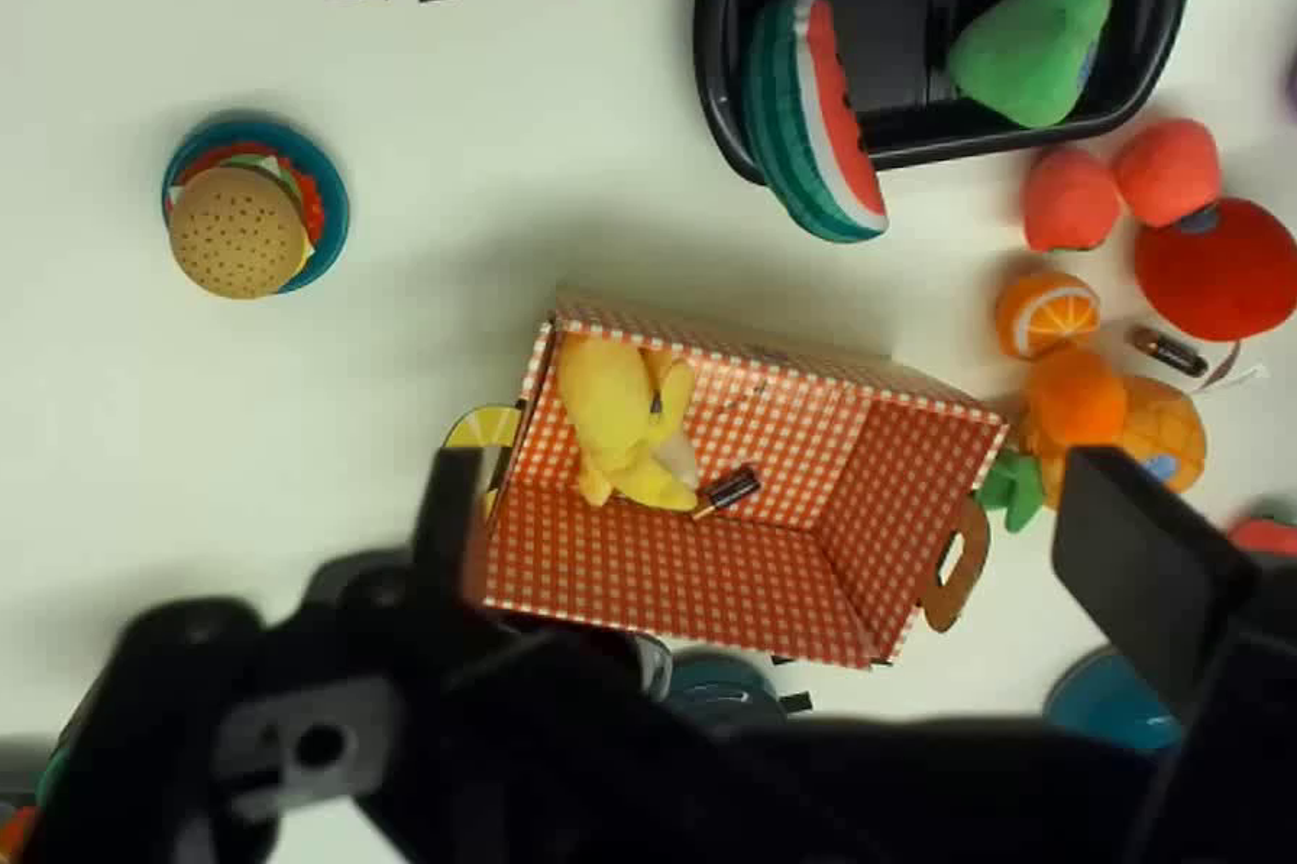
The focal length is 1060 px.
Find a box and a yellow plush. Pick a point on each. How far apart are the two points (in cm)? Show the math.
Box: pixel (791, 576), depth ≈ 67.7 cm
Yellow plush: pixel (623, 384), depth ≈ 58.8 cm
Offset in the image plane ≈ 16.9 cm
Depth offset = 67.7 - 58.8 = 8.9 cm
Total distance = sqrt(offset in the image plane^2 + depth offset^2) = sqrt(16.9^2 + 8.9^2) = 19.1 cm
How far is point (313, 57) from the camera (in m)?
0.552
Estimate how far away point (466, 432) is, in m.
0.585
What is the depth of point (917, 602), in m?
0.625
